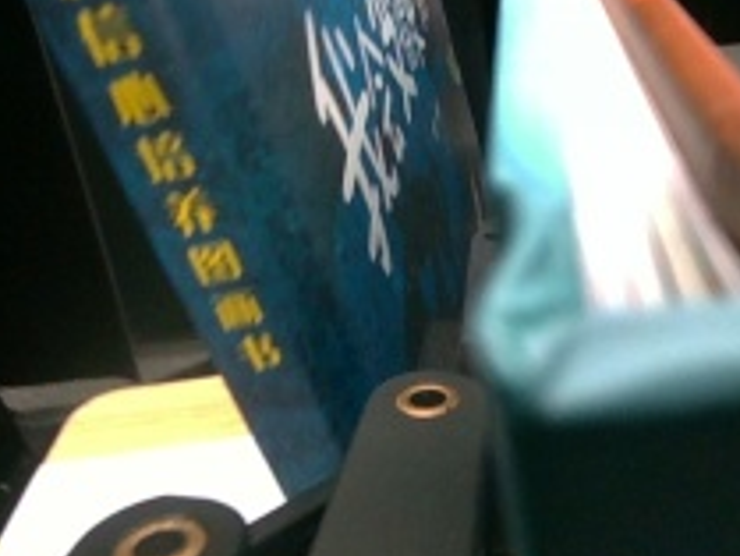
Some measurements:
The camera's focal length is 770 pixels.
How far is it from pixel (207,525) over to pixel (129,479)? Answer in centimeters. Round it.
36
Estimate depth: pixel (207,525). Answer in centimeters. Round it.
7
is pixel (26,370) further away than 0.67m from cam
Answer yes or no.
yes
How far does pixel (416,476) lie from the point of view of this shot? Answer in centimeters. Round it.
7
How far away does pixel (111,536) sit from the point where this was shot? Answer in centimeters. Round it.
7
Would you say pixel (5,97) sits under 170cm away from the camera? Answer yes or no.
yes
